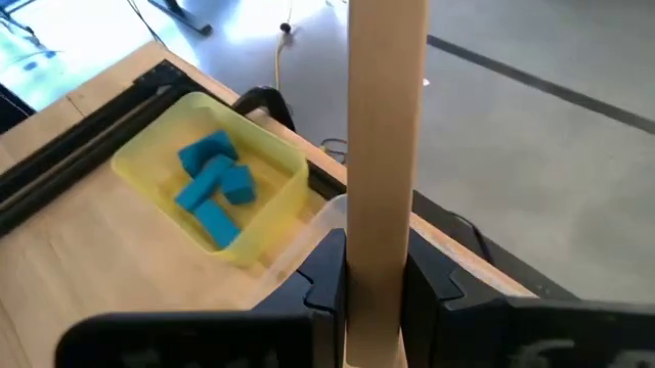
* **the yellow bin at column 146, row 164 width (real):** 14.2 centimeters
